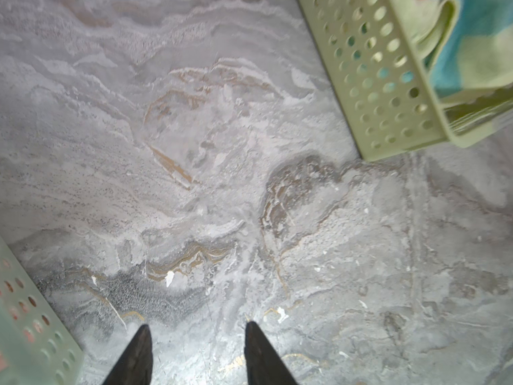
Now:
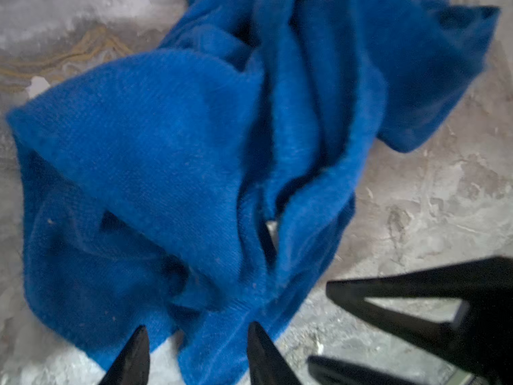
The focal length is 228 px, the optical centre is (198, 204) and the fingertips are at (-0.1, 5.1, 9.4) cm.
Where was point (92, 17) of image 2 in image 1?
[192, 239]
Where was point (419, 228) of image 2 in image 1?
[416, 327]
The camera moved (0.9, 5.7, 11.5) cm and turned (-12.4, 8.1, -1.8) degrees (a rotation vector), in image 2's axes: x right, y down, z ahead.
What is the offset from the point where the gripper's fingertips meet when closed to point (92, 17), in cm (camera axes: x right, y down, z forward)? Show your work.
Same point in image 1: (192, 239)
Lens distortion: small, but non-square pixels can throw off triangulation
Depth by eye ≈ 9.7 cm
Right of the camera ≈ -4.5 cm
Down from the camera ≈ -7.4 cm
Offset = (right, down, depth) - fingertips = (-4.5, -7.4, 9.7) - (-0.1, 5.1, 9.4) = (-4.4, -12.5, 0.3) cm
Would the fingertips close on that exact spot? no
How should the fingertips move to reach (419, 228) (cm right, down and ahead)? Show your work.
Same point in image 1: (416, 327)
Lens distortion: small
With the camera's turn undone = (416, 327) rotated by (12.4, -8.1, 1.8) degrees = (345, 265)
Parallax in x = 345 - 419 = -74 px
Pixels from centre = 345 - 198 = 147 px
Depth = (focal length · move right - pixels from centre · move ahead) / parallax = (228 · 0.9 - 147 · 11.5) / (-74) = (205.2 - 1690.5) / (-74) = -1485.3 / (-74) = 20.1 cm
Right of the camera ≈ 19.6 cm
Down from the camera ≈ 1.9 cm
Offset = (right, down, depth) - fingertips = (19.6, 1.9, 20.1) - (-0.1, 5.1, 9.4) = (19.7, -3.2, 10.7) cm
Would the fingertips close on that exact spot? no
